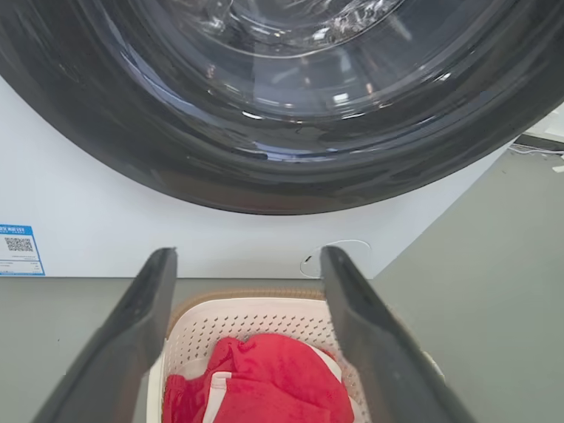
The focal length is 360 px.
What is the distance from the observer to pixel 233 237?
0.463m

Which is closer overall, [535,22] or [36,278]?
[535,22]

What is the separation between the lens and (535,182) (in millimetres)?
1031

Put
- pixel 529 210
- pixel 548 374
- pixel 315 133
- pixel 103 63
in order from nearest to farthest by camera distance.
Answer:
pixel 103 63
pixel 315 133
pixel 548 374
pixel 529 210

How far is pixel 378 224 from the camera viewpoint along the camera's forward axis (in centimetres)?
51.9

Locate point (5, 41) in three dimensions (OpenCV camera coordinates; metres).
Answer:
(-0.167, -0.103, 0.198)

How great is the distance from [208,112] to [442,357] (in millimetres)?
524

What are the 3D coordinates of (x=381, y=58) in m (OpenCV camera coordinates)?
(0.087, -0.136, 0.322)

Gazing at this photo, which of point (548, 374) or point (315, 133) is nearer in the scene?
point (315, 133)

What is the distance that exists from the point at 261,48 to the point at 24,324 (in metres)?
0.424

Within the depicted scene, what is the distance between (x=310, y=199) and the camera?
375mm

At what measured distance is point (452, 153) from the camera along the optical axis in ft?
1.190

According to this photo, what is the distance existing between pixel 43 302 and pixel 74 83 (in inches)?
13.14

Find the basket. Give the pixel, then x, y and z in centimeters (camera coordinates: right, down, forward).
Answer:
[255,319], at (-3.3, 12.7, 42.3)

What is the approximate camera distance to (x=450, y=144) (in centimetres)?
35.6

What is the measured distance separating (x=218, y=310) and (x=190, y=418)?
0.383ft

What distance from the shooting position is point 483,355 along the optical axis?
0.609 meters

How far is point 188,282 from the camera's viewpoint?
518 millimetres
